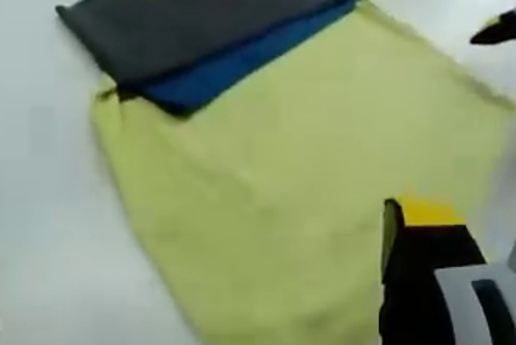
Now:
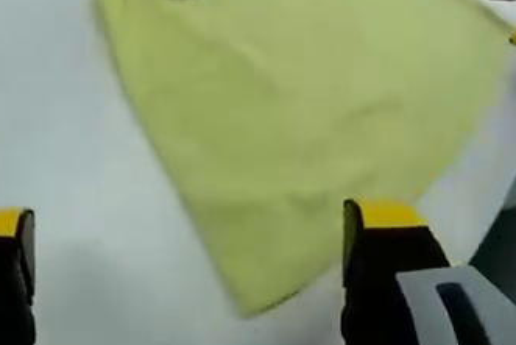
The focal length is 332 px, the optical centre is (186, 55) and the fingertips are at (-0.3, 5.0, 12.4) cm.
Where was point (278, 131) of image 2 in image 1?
[278, 256]
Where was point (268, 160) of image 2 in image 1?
[270, 283]
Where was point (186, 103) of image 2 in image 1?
[188, 235]
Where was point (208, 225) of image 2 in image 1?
[214, 343]
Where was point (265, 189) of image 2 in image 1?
[267, 309]
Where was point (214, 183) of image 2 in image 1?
[219, 308]
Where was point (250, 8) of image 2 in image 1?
[247, 130]
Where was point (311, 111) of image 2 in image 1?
[309, 232]
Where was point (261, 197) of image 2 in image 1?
[264, 321]
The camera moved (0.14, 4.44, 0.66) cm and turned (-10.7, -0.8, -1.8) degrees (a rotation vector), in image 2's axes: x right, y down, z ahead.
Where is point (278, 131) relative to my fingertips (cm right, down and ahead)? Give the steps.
Match in image 1: (278, 256)
Lens distortion: too large to triangulate
Depth ≈ 17.3 cm
Right of the camera ≈ 5.0 cm
Down from the camera ≈ 4.2 cm
From the fingertips = (right, down, depth) - fingertips = (5.0, 4.2, 17.3) - (-0.3, 5.0, 12.4) = (5.3, -0.8, 4.9) cm
Would closing now pinch that exact spot? no
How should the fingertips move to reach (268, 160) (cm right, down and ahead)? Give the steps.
Match in image 1: (270, 283)
Lens distortion: too large to triangulate
Depth ≈ 16.3 cm
Right of the camera ≈ 4.3 cm
Down from the camera ≈ 5.4 cm
From the fingertips = (right, down, depth) - fingertips = (4.3, 5.4, 16.3) - (-0.3, 5.0, 12.4) = (4.6, 0.4, 3.9) cm
Would closing now pinch that exact spot? no
